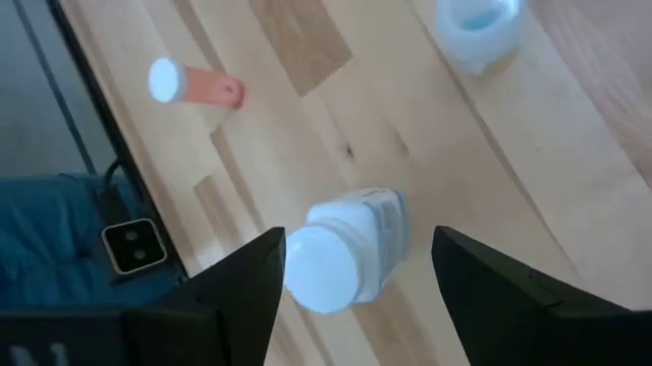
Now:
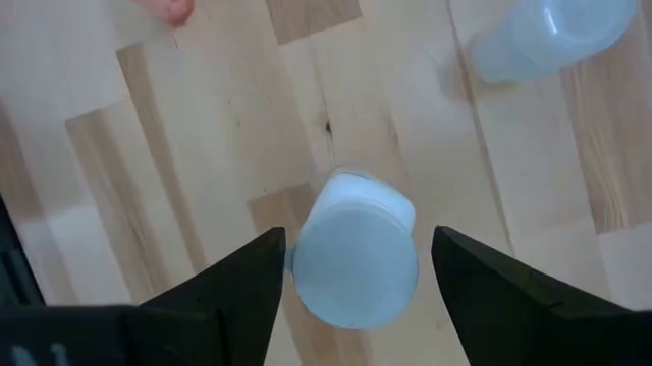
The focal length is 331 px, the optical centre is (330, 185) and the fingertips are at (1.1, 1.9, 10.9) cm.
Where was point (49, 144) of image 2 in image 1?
[188, 204]
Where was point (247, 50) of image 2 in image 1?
[281, 109]
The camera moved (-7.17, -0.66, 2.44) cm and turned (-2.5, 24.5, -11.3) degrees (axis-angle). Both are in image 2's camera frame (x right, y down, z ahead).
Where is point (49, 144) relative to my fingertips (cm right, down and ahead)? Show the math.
Same point in image 1: (188, 204)
Lens distortion: small
Without the rotation = (188, 204) rotated by (2.5, -24.5, 11.3) degrees = (-33, 138)
Shift in x = -33 - 49 = -82 px
Pixels from centre = -33 - 330 = -363 px
Depth = (focal length · move right - pixels from centre · move ahead) / shift = (331 · (-7.17) - (-363) · 2.44) / (-82) = (-2373.27 - (-885.72)) / (-82) = -1487.55 / (-82) = 18.1 cm
Right of the camera ≈ -15.6 cm
Down from the camera ≈ -2.3 cm
From the fingertips = (right, down, depth) - fingertips = (-15.6, -2.3, 18.1) - (1.1, 1.9, 10.9) = (-16.7, -4.2, 7.2) cm
Would closing now pinch that exact spot? no
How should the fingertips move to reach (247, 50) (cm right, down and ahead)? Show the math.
Same point in image 1: (281, 109)
Lens distortion: small
Without the rotation = (281, 109) rotated by (2.5, -24.5, 11.3) degrees = (137, 54)
Shift in x = 137 - 247 = -110 px
Pixels from centre = 137 - 330 = -193 px
Depth = (focal length · move right - pixels from centre · move ahead) / shift = (331 · (-7.17) - (-193) · 2.44) / (-110) = (-2373.27 - (-470.92)) / (-110) = -1902.35 / (-110) = 17.3 cm
Right of the camera = (x - centre x) · depth / focal length = (247 - 330) · 17.3 / 331 = -4.3 cm
Down from the camera = (y - centre y) · depth / focal length = (50 - 185) · 17.3 / 331 = -7.1 cm
From the fingertips = (right, down, depth) - fingertips = (-4.3, -7.1, 17.3) - (1.1, 1.9, 10.9) = (-5.4, -9.0, 6.4) cm
Would closing now pinch that exact spot? no
